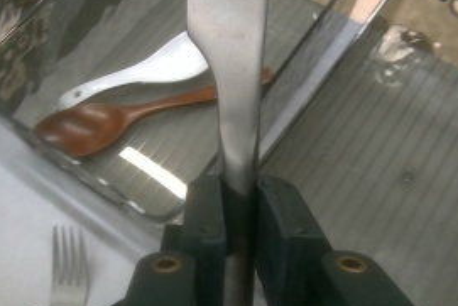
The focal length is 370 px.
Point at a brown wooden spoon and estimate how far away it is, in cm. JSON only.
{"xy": [83, 129], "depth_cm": 26.1}
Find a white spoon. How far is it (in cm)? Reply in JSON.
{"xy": [174, 65], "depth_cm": 28.3}
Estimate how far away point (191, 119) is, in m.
0.283
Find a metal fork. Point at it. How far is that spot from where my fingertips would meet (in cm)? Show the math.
Where the fingertips would meet: at (234, 200), depth ≈ 11.2 cm
Metal fork: at (70, 271), depth ≈ 24.3 cm
Ahead = object depth - fingertip depth = 24.3 - 11.2 = 13.1 cm
Right of the fingertips ≈ -9.9 cm
Down from the fingertips ≈ 5.5 cm
Total distance = √(ahead² + right² + down²) = √(13.1² + (-9.9)² + 5.5²) = 17.3 cm
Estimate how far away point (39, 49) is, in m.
0.279
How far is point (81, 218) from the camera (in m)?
0.257
